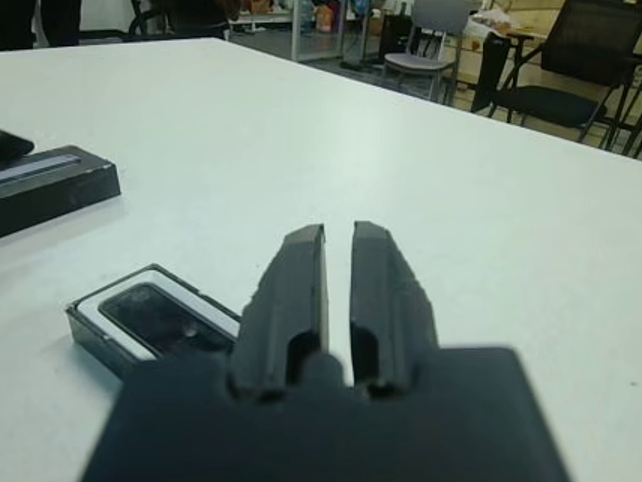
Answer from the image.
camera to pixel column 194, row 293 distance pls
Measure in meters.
Around 0.222 m.
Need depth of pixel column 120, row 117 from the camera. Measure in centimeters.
Around 48.6 cm.
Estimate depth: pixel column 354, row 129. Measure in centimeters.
Around 52.9 cm.
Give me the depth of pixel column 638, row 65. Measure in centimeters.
Around 236.2 cm.
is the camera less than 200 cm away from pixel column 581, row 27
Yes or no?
No.
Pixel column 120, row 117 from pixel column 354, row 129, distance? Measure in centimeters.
Around 25.7 cm.
